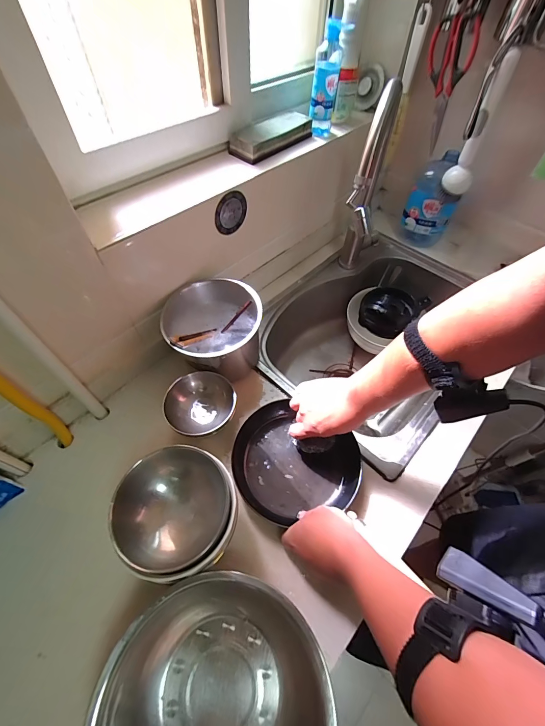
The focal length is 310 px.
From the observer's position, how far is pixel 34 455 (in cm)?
53.0

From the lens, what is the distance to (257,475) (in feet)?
1.673

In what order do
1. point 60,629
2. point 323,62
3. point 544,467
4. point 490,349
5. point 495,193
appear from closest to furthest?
point 490,349
point 60,629
point 323,62
point 495,193
point 544,467

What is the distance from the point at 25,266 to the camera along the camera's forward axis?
0.368 meters

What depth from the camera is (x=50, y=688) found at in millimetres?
379

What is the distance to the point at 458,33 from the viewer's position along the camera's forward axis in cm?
56.1

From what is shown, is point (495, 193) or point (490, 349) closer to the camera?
point (490, 349)

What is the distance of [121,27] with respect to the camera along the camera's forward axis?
0.550 metres

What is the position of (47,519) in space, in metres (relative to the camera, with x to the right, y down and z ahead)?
(-0.357, 0.248, 0.494)

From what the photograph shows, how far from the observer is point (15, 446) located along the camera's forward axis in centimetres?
50.3

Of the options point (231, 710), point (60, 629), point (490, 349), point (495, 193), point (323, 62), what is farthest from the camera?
point (495, 193)

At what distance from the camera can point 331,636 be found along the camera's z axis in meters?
0.400

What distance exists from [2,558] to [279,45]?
122.7 centimetres

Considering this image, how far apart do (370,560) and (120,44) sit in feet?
3.018

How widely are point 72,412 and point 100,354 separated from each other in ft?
0.369

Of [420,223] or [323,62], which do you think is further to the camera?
[420,223]

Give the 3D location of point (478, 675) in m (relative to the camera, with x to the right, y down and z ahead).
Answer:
(0.130, 0.198, 0.199)

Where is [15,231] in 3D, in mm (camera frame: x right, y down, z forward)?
(-287, -147, 345)

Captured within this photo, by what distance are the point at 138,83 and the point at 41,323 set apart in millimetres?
542

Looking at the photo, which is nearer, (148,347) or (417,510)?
(417,510)

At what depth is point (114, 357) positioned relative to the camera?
0.561 m

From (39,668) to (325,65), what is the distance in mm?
1035

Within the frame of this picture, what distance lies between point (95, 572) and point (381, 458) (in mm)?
489
